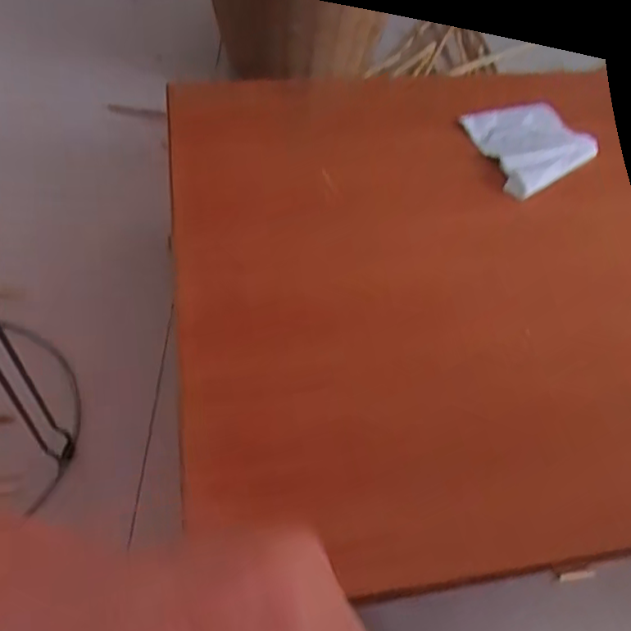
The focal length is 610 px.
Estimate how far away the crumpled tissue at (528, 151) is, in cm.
80.7
